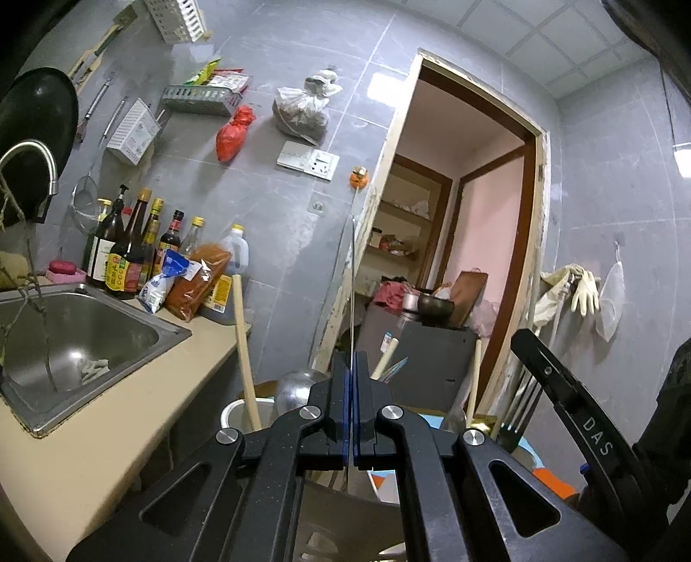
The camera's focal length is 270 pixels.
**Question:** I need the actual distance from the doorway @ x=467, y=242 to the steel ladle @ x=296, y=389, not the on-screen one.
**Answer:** ~6.1 feet

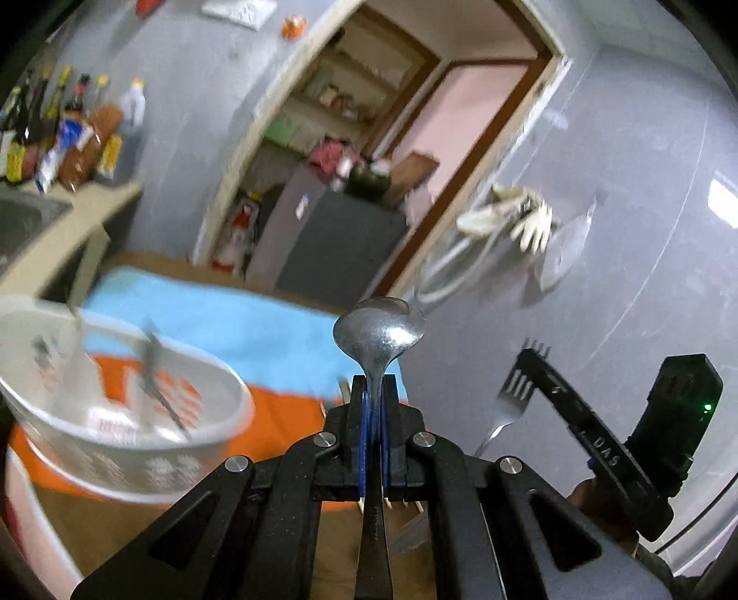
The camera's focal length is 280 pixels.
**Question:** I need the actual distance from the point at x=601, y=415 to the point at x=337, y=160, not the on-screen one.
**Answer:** ~5.7 feet

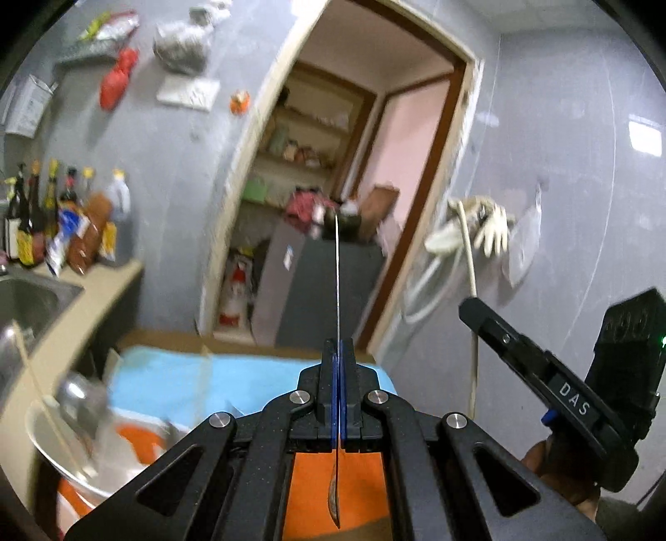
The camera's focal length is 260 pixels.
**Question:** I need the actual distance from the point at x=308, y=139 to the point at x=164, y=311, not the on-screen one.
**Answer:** ~5.8 feet

